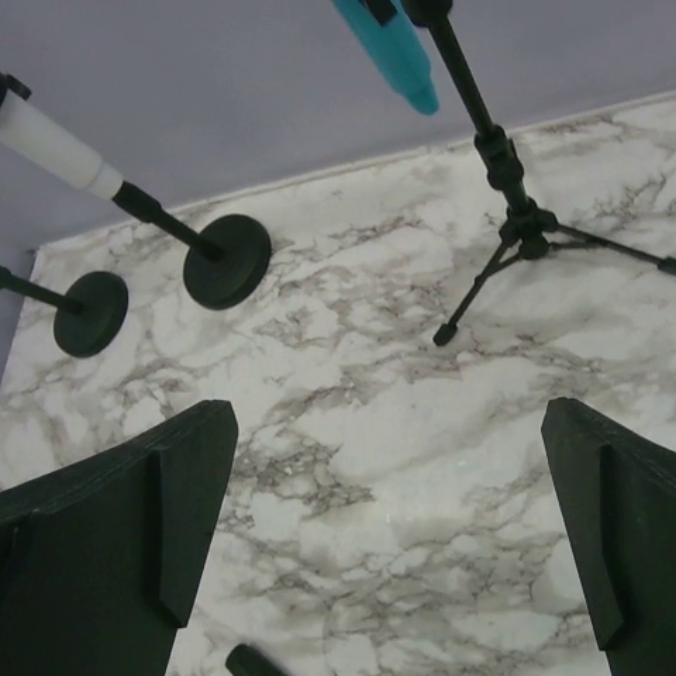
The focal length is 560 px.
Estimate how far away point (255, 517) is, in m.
0.493
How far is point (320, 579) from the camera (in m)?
0.452
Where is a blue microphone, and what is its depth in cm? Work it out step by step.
Position in the image: (386, 34)
Edges: (375, 62), (416, 35)
Size in pixels = √((416 - 375)² + (62 - 35)²) = 49 px
True size ≈ 3.0 cm
Distance = focal length × true size / size in pixels = 560 × 3.0 / 49 = 34.3 cm
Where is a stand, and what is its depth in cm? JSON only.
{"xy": [527, 224], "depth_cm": 40.1}
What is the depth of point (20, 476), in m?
0.634
